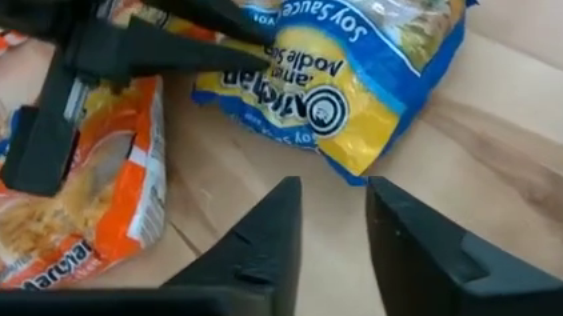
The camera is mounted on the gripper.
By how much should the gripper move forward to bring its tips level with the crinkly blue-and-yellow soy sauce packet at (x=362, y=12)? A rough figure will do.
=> 0.11 m
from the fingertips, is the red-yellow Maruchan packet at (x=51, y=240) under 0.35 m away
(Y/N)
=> Y
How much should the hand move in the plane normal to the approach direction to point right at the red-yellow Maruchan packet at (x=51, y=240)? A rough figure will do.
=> left by 0.14 m, down by 0.07 m
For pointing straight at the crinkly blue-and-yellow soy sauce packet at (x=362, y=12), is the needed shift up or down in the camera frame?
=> up
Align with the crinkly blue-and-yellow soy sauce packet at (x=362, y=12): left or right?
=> right
